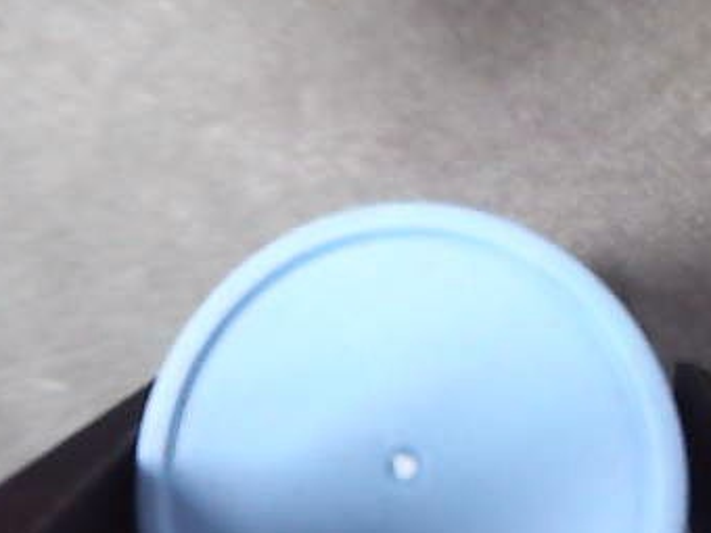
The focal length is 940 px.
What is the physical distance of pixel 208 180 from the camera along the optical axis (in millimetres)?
248

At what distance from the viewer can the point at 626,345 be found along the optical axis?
102 mm

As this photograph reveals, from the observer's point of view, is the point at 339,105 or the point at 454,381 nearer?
the point at 454,381

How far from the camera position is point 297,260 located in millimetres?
112

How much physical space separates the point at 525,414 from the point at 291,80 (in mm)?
160

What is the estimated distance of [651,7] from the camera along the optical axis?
0.217m

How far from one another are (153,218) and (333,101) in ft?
0.185

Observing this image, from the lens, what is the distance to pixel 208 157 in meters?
0.249

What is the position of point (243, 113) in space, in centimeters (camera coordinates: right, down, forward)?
(-2.9, -4.0, 24.8)

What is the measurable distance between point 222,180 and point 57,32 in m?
0.072

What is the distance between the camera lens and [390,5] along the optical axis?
24.0 cm

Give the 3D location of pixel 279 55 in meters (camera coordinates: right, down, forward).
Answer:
(-0.020, -0.056, 0.248)

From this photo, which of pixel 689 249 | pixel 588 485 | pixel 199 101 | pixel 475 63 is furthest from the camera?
pixel 199 101

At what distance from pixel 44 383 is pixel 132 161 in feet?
0.200

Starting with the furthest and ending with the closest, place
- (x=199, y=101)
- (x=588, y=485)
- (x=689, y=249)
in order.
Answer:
(x=199, y=101) → (x=689, y=249) → (x=588, y=485)

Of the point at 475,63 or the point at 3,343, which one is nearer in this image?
the point at 475,63

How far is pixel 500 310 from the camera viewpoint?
0.107m

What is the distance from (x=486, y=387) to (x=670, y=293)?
11.6cm

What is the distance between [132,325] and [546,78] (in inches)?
4.78

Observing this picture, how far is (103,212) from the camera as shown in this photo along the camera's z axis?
0.256 m

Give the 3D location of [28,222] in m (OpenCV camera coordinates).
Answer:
(-0.088, -0.012, 0.263)

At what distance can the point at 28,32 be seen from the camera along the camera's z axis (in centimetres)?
27.5
